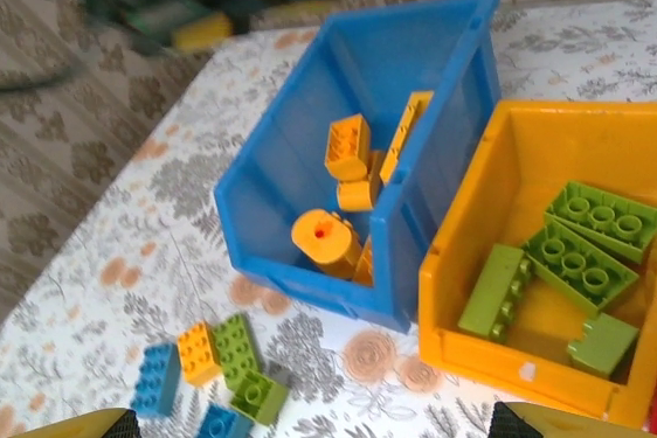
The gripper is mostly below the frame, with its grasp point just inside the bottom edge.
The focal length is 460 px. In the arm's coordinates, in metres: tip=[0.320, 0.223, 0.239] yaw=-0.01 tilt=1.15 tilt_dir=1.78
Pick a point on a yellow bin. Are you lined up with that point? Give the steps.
Yellow bin: at (447, 278)
Where the gripper would land if lowered vertically: below the image
Offset right in the image ≈ 0.016 m
Offset up in the image ≈ 0.128 m
Image right, in the arm's axes = (cos(yaw), sin(yaw)) = (cos(-0.01), sin(-0.01)) = (1.000, -0.010)
Image up, in the arm's axes = (-sin(yaw), cos(yaw)) = (0.010, 1.000)
Move = offset right × image right + offset up × image up = 0.016 × (1.000, -0.010) + 0.128 × (0.010, 1.000) = (0.017, 0.128) m
Target = tip + move = (0.320, 0.223) + (0.017, 0.128) = (0.337, 0.351) m
Distance to move = √(0.017² + 0.128²) = 0.129 m
Lined up (within 0.02 m)? 0.129 ≥ 0.02, so no
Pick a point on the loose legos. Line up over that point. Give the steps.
Loose legos: at (199, 352)
Where the gripper would land if lowered vertically: below the image
Offset right in the image ≈ -0.206 m
Offset up in the image ≈ 0.149 m
Image right, in the arm's axes = (cos(yaw), sin(yaw)) = (cos(-0.01), sin(-0.01)) = (1.000, -0.010)
Image up, in the arm's axes = (-sin(yaw), cos(yaw)) = (0.010, 1.000)
Move = offset right × image right + offset up × image up = -0.206 × (1.000, -0.010) + 0.149 × (0.010, 1.000) = (-0.205, 0.151) m
Target = tip + move = (0.320, 0.223) + (-0.205, 0.151) = (0.115, 0.374) m
Distance to move = √((-0.205)² + 0.151²) = 0.255 m
Lined up before moving (within 0.02 m)? 0.255 ≥ 0.02, so no
